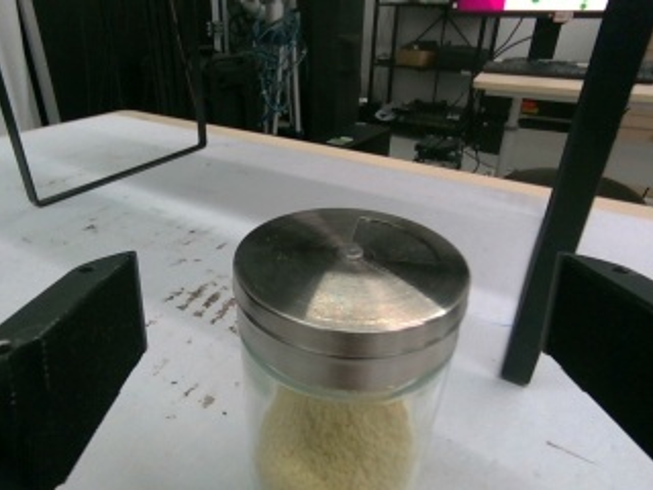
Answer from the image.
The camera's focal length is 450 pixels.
(1) Who is nearer to the camera, point 294,27 or point 470,458?
Solution: Point 470,458.
(2) Depth estimate for point 321,29, please.
Solution: About 91 inches from the camera.
(3) If I'm looking through this camera, how far away is point 566,405?
Solution: It's about 8 inches away.
(4) How much further away from here is point 645,80 than point 382,290?
Solution: Something like 44 inches.
(5) For this image, determine the depth of point 300,33.
Solution: That's 92 inches.
(6) dist point 470,458 to point 294,27?
Solution: It comes to 96 inches.
